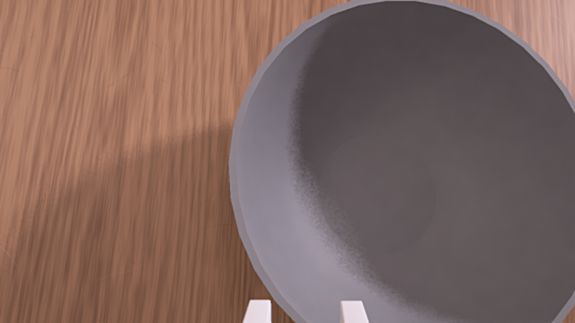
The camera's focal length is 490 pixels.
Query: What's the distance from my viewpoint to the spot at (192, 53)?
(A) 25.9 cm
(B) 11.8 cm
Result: (A)
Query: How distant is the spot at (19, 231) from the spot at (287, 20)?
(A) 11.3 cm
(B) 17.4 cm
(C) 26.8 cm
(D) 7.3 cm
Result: (B)
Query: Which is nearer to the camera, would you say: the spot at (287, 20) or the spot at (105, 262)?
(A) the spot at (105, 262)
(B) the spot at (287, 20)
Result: (A)
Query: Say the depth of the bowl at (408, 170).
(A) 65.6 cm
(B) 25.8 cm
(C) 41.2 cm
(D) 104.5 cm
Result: (B)
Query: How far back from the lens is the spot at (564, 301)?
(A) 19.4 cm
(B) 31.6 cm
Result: (A)
